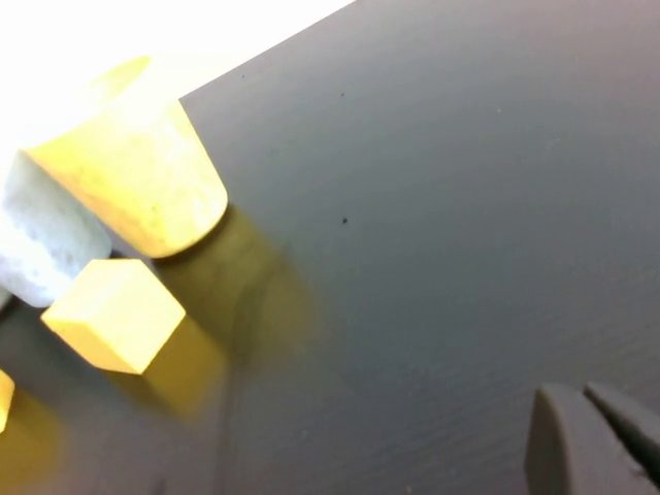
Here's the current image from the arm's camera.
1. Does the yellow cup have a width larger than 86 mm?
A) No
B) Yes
A)
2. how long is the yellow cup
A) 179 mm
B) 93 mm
B)
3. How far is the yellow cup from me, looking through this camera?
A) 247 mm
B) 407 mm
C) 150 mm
A)
